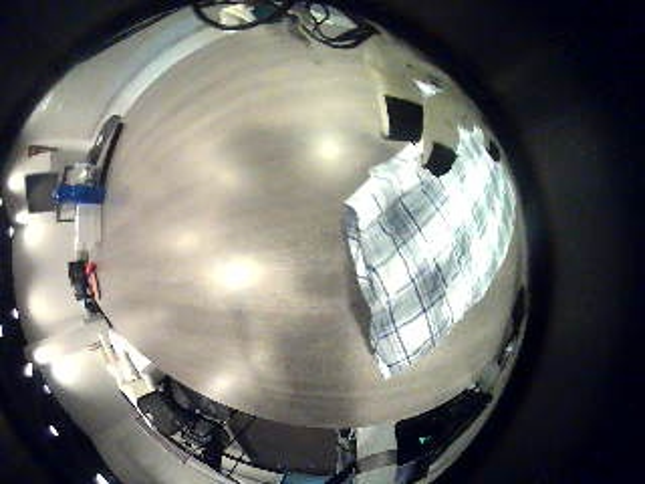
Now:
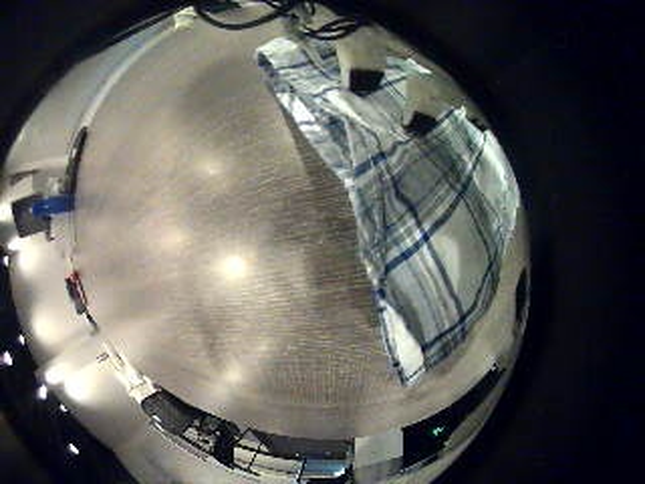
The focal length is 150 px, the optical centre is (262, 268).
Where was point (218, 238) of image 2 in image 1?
[323, 295]
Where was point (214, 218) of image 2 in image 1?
[323, 284]
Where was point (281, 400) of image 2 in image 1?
[327, 391]
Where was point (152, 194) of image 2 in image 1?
[266, 249]
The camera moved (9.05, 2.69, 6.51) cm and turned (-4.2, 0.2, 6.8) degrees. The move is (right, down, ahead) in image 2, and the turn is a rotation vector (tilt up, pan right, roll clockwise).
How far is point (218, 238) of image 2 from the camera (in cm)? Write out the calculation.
Same point in image 1: (323, 295)
Lens distortion: small
Without the rotation = (323, 295) rotated by (4.2, -0.2, -6.8) degrees = (324, 276)
Disparity in x = 324 - 218 = 106 px
Pixels from centre = 324 - 262 = 62 px
Depth = (focal length * move right - pixels from centre * move ahead) / disparity = (150 * 9.05 - 62 * 6.51) / 106 = (1357.5 - 403.62) / 106 = 953.88 / 106 = 9.0 cm
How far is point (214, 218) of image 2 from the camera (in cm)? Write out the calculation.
Same point in image 1: (323, 284)
Lens distortion: small
Without the rotation = (323, 284) rotated by (4.2, -0.2, -6.8) degrees = (323, 266)
Disparity in x = 323 - 214 = 109 px
Pixels from centre = 323 - 262 = 61 px
Depth = (focal length * move right - pixels from centre * move ahead) / disparity = (150 * 9.05 - 61 * 6.51) / 109 = (1357.5 - 397.11) / 109 = 960.39 / 109 = 8.8 cm
